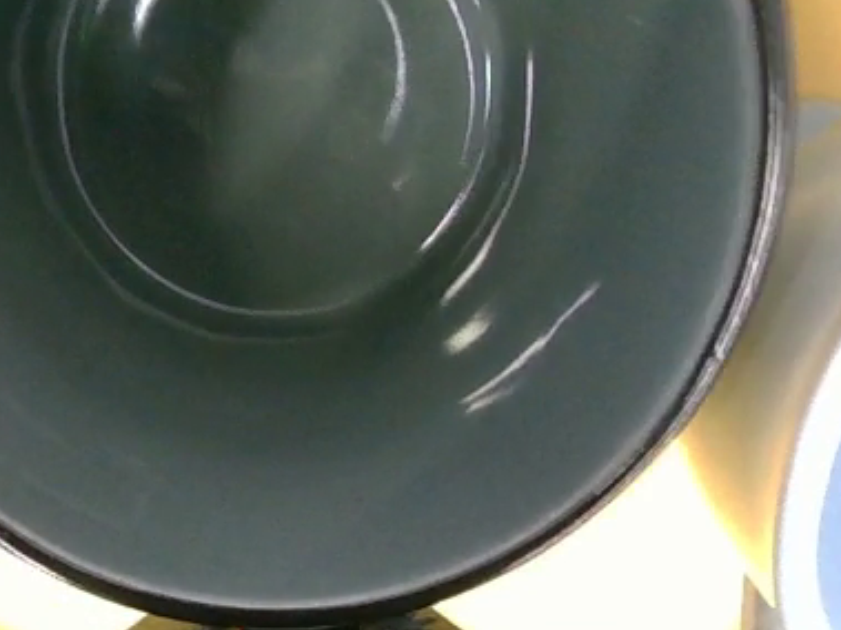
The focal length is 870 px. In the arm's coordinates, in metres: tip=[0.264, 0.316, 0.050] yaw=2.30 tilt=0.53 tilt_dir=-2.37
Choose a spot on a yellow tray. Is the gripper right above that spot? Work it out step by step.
Yellow tray: pixel (624, 613)
Where the gripper would land: (295, 553)
Error right in the image ≈ 0.072 m
Error up in the image ≈ -0.035 m
Image right, in the arm's axes = (cos(yaw), sin(yaw)) = (cos(2.30), sin(2.30)) = (-0.666, 0.746)
Image up, in the arm's axes = (-sin(yaw), cos(yaw)) = (-0.746, -0.666)
Move = error right × image right + error up × image up = 0.072 × (-0.666, 0.746) + (-0.035) × (-0.746, -0.666) = (-0.022, 0.077) m
Goal = tip + move = (0.264, 0.316) + (-0.022, 0.077) = (0.242, 0.393) m
Length of the move = √((-0.022)² + 0.077²) = 0.080 m
Lined up (within 0.02 m)? 0.080 ≥ 0.02, so no
